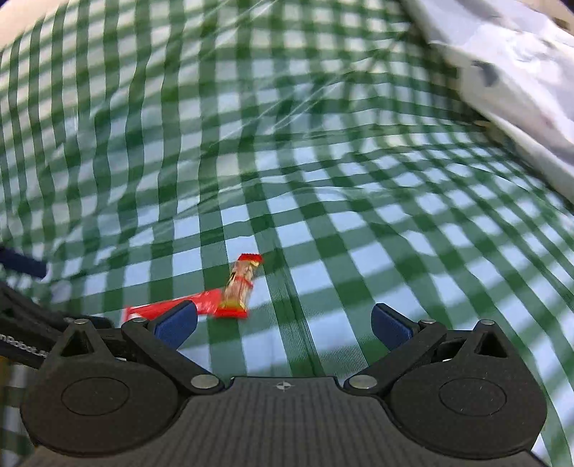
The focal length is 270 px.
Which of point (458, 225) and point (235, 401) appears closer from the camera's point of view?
point (235, 401)

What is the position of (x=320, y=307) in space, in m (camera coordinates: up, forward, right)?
(-0.053, 0.206, 0.028)

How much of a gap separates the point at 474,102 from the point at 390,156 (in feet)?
0.906

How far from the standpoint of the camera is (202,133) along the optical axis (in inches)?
13.79

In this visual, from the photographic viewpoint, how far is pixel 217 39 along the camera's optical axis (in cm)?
32.3

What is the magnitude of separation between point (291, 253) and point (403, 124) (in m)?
0.364

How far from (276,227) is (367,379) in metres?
0.232

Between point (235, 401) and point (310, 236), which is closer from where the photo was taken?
point (235, 401)

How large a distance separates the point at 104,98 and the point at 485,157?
2.154 ft

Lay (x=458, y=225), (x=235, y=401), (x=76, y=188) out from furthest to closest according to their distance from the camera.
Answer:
(x=76, y=188)
(x=458, y=225)
(x=235, y=401)

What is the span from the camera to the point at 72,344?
0.064 m

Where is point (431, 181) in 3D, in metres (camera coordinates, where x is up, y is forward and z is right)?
(0.080, 0.320, 0.199)

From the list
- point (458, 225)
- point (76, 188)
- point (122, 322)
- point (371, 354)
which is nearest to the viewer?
point (371, 354)

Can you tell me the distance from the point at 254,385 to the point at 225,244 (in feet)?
0.740

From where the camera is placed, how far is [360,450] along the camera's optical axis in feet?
0.117

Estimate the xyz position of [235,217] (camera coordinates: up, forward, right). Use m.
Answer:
(0.026, 0.304, -0.056)

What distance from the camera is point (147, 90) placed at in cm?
31.9

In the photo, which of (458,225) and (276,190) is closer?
(458,225)

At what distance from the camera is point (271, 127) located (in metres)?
0.376

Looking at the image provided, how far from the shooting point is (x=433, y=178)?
12.86 inches

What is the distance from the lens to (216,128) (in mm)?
354

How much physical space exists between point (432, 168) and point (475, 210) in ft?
0.343

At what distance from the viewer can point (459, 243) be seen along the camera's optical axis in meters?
0.237
